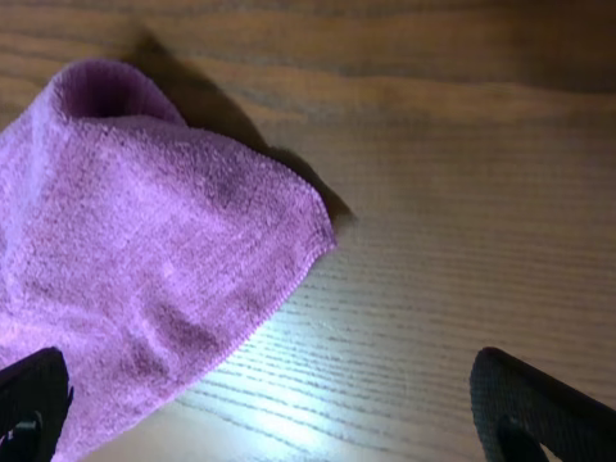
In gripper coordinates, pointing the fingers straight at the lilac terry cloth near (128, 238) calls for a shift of 6.9 centimeters left and 2.1 centimeters down.
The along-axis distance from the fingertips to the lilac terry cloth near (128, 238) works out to 11.8 centimeters.
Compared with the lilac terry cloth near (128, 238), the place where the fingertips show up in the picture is lower.
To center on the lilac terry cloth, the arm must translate left.
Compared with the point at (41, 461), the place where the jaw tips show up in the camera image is higher.
